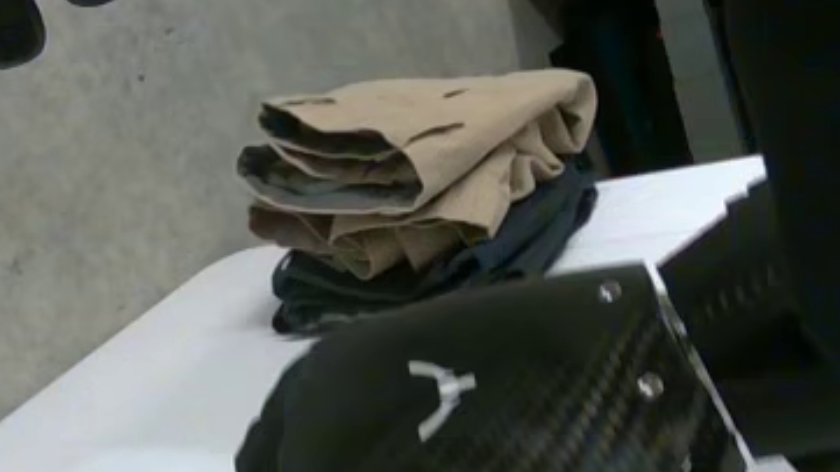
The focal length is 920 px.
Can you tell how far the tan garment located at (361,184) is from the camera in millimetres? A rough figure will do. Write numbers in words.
six hundred two millimetres
